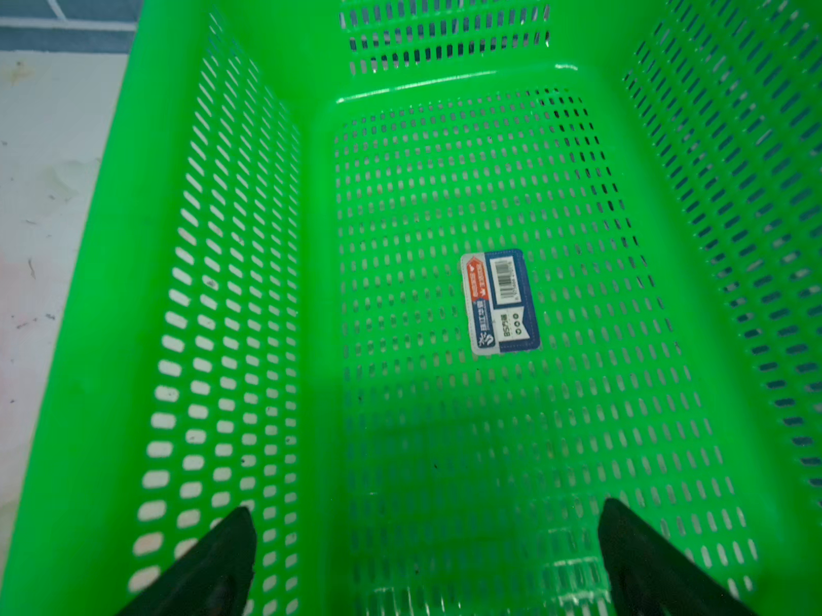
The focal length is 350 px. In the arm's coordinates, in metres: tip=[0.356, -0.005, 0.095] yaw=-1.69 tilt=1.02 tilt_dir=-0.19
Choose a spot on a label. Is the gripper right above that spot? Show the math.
Label: pixel (493, 272)
Where the gripper would land: (399, 530)
Offset right in the image ≈ 0.050 m
Offset up in the image ≈ 0.120 m
Image right, in the arm's axes = (cos(yaw), sin(yaw)) = (cos(-1.69), sin(-1.69)) = (-0.119, -0.993)
Image up, in the arm's axes = (-sin(yaw), cos(yaw)) = (0.993, -0.119)
Move = offset right * image right + offset up * image up = 0.050 * (-0.119, -0.993) + 0.120 * (0.993, -0.119) = (0.113, -0.064) m
Goal = tip + move = (0.356, -0.005) + (0.113, -0.064) = (0.469, -0.069) m
Length of the move = sqrt(0.113^2 + (-0.064)^2) = 0.130 m
Lined up (within 0.02 m)? 0.130 >= 0.02, so no
